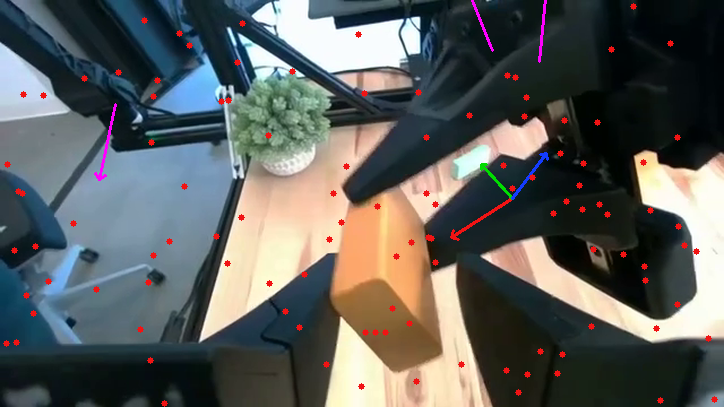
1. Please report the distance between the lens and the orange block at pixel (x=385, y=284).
~7.9 centimetres
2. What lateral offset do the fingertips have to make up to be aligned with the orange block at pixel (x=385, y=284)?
Left 0.7 centimetres
